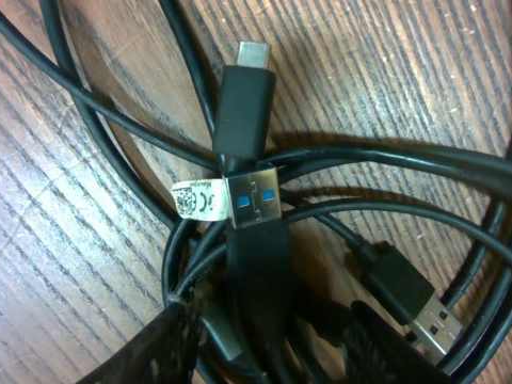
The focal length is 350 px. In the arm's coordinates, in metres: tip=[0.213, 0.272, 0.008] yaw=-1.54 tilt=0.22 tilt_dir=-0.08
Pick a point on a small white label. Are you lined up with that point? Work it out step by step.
Small white label: pixel (201, 195)
Going straight down, the gripper lands at: (276, 317)
Error right in the picture: about -0.020 m
Error up in the picture: about 0.033 m
Picture right, in the arm's axes = (cos(yaw), sin(yaw)) = (cos(-1.54), sin(-1.54)) = (0.031, -1.000)
Picture up, in the arm's axes = (-sin(yaw), cos(yaw)) = (1.000, 0.031)
Move = error right * picture right + error up * picture up = -0.020 * (0.031, -1.000) + 0.033 * (1.000, 0.031) = (0.032, 0.021) m
New position = tip + move = (0.213, 0.272) + (0.032, 0.021) = (0.245, 0.293) m
Distance to move = sqrt(0.032^2 + 0.021^2) = 0.038 m
Lined up (within 0.02 m)? 0.038 >= 0.02, so no
